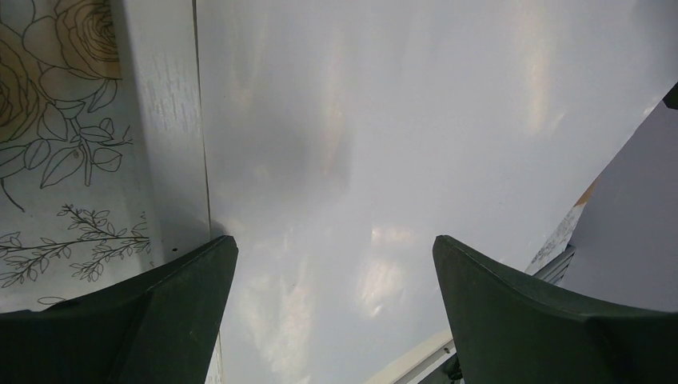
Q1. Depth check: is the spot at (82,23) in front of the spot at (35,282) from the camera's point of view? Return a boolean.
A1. true

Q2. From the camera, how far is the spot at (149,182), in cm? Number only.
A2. 11.9

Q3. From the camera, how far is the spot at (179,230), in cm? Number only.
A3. 13.1

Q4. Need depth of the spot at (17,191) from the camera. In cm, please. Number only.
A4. 11.2

